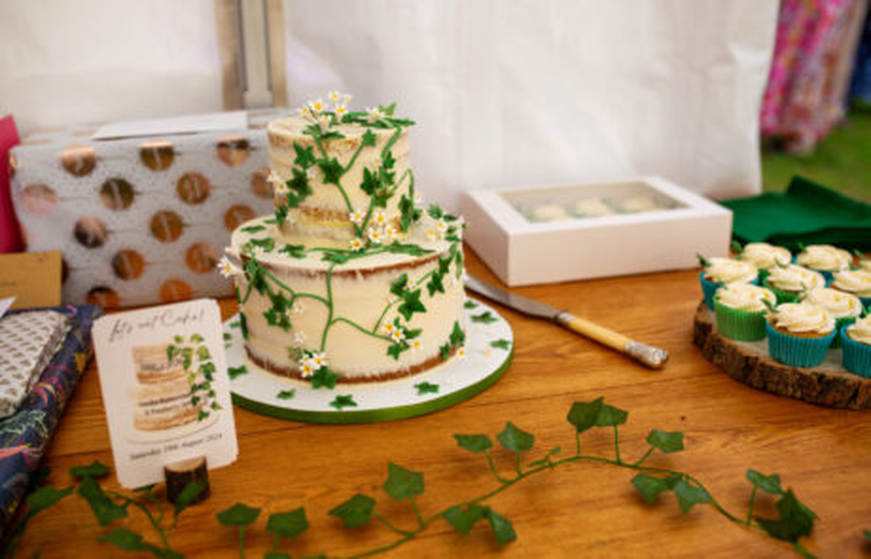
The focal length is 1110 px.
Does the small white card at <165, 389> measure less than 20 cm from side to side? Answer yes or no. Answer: yes
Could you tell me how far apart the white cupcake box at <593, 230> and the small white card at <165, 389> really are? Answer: Around 61.9 cm.
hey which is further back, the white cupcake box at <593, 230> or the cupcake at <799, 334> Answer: The more distant is the white cupcake box.
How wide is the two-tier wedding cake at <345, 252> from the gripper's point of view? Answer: 22.6 cm
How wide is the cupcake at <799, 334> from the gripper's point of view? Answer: I'd put it at 6.3 cm.
